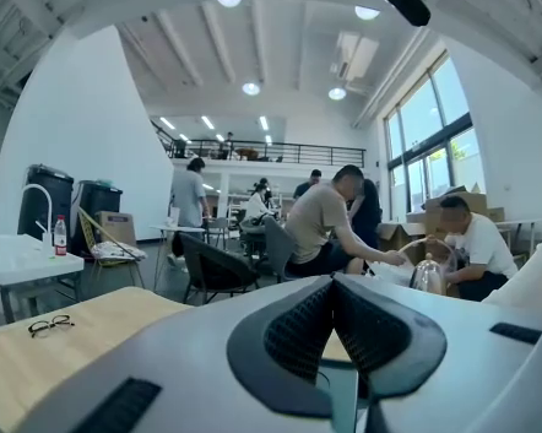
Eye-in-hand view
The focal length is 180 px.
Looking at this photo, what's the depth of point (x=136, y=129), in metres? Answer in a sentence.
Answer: Measured from the camera, point (x=136, y=129) is 3.144m away.
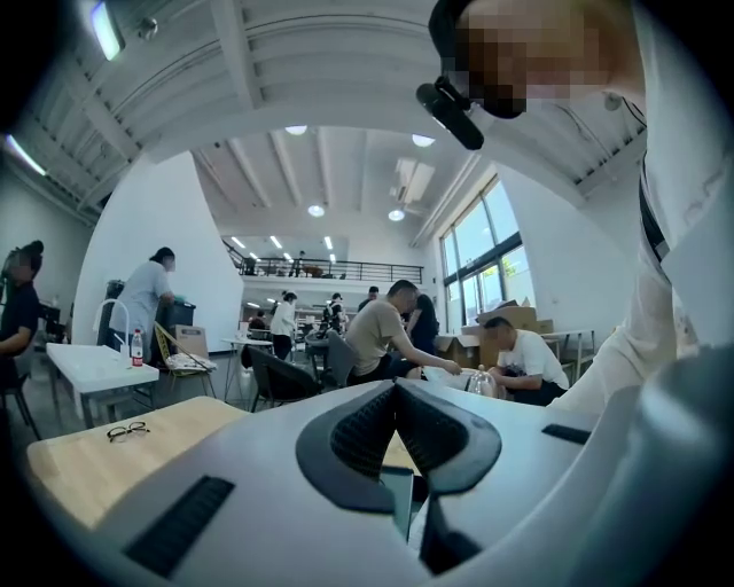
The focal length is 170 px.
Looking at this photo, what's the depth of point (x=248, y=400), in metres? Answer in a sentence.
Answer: Measured from the camera, point (x=248, y=400) is 1.563m away.
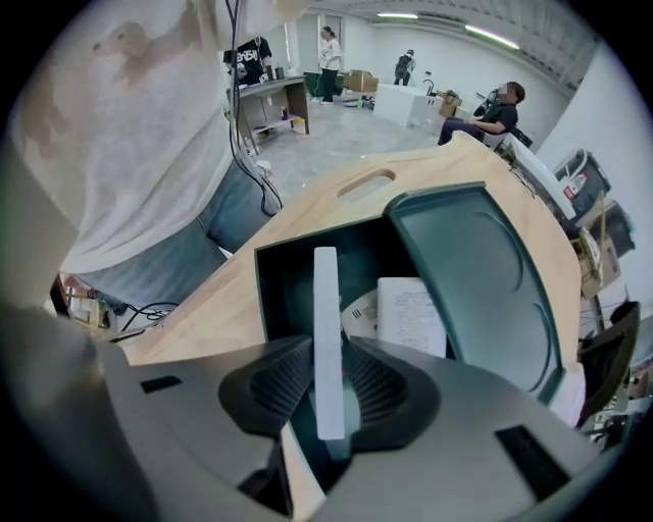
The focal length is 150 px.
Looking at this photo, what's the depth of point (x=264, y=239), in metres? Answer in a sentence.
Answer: Measured from the camera, point (x=264, y=239) is 0.199m away.
